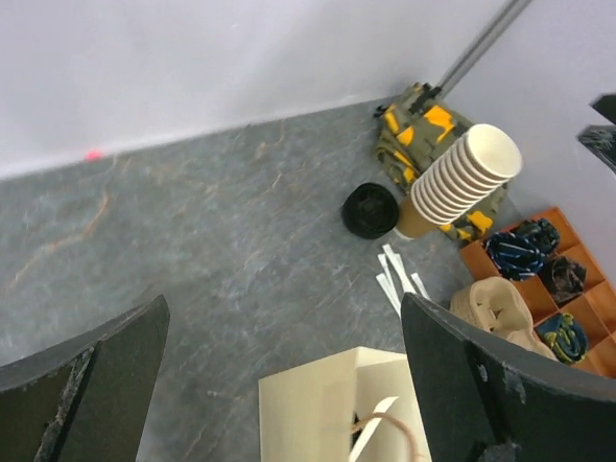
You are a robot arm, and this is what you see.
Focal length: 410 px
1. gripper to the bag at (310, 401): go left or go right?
The answer is right.
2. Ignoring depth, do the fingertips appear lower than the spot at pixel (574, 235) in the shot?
Yes.
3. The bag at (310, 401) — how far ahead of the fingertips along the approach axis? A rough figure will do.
Estimated 2 inches.
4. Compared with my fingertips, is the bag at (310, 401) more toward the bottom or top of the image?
The bag at (310, 401) is closer to the bottom edge than the fingertips.
